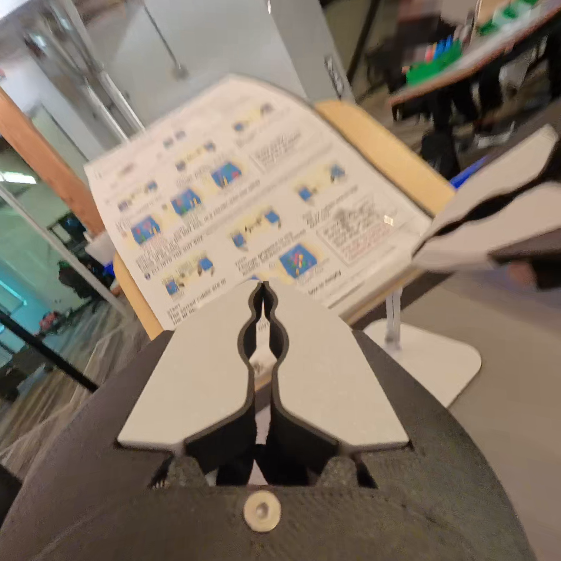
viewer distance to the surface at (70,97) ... 353 centimeters.
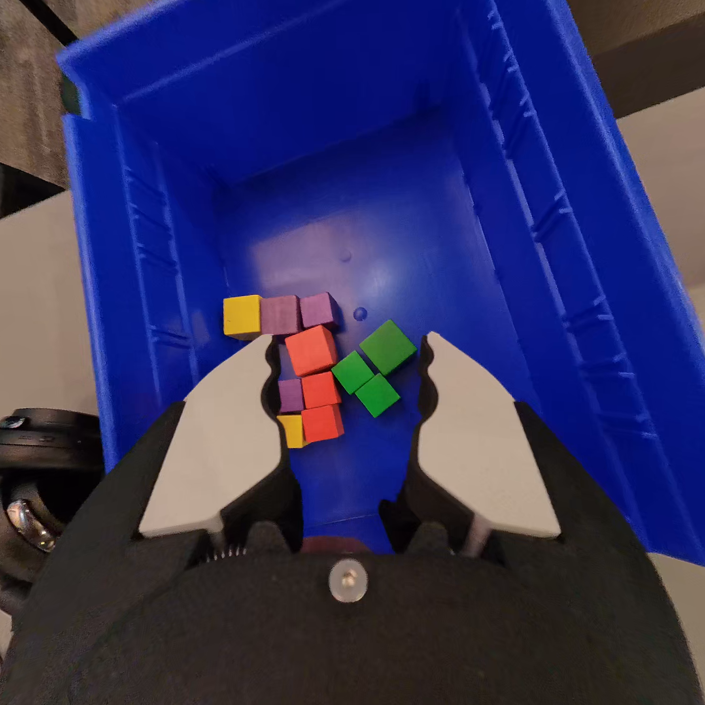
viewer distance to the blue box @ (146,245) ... 18 centimeters.
